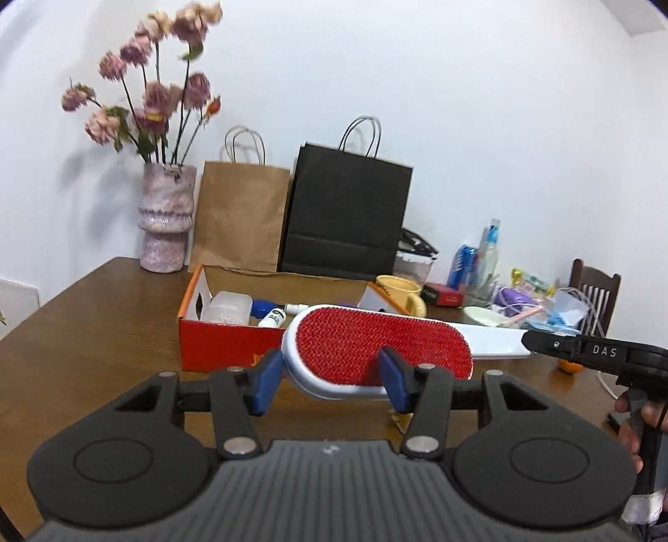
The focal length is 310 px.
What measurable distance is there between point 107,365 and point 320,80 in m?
0.739

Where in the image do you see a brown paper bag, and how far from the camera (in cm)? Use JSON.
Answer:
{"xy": [241, 217], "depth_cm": 66.6}

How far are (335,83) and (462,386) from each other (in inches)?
30.61

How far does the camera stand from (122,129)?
477 millimetres

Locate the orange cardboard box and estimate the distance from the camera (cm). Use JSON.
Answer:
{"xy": [220, 342], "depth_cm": 33.4}

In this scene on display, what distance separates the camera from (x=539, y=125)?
800mm

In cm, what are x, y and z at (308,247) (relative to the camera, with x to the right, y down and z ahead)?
(-5.1, -6.5, 67.3)

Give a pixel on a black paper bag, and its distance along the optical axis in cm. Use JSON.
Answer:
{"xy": [346, 217], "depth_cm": 66.9}

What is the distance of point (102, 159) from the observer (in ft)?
1.990

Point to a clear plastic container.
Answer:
(230, 307)

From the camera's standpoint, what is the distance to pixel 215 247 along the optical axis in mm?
674

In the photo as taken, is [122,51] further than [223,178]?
No

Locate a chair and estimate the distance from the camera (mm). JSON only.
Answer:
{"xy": [594, 292], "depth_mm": 950}

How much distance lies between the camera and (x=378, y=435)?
30.1cm

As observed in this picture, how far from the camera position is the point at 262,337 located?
0.346 meters

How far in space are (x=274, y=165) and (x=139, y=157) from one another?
13.97 inches

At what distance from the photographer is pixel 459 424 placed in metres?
0.332

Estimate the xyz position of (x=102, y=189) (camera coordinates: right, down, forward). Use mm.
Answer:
(-600, -231, 631)

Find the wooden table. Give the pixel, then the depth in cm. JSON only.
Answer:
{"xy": [96, 324], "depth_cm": 36.3}

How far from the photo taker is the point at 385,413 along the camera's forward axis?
34.0cm

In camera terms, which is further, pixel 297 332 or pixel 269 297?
pixel 269 297

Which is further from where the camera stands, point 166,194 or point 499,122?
point 499,122

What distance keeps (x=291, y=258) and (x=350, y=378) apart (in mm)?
542
